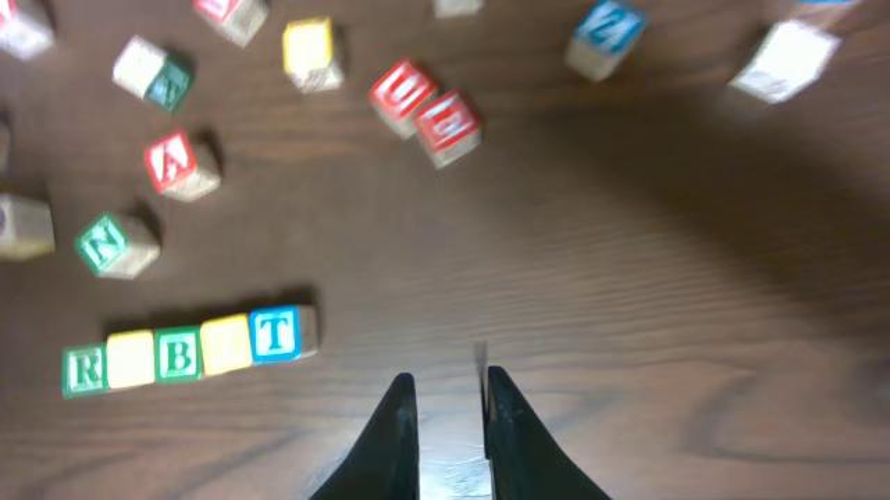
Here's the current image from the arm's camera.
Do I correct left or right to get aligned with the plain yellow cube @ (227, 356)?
left
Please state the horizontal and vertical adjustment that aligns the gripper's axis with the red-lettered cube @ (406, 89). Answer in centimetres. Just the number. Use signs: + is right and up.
-2, 4
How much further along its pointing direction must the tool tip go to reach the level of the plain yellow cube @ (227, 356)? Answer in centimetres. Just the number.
14
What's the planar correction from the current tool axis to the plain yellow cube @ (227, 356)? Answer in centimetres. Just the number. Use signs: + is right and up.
-13, -10
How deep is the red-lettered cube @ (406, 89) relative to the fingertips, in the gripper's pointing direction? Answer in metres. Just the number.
0.22
